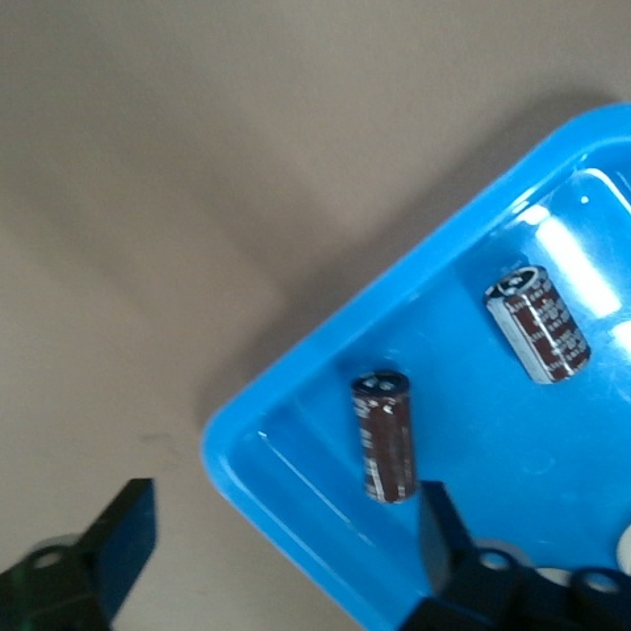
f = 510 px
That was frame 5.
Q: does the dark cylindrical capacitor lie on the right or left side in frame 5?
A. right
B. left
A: A.
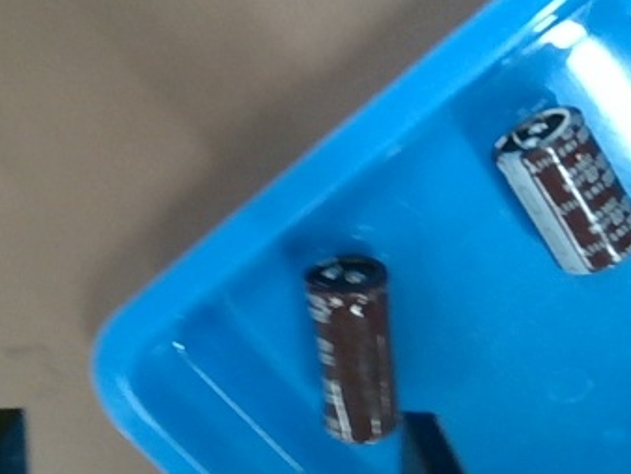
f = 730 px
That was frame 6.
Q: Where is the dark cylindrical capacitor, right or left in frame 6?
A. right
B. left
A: A.
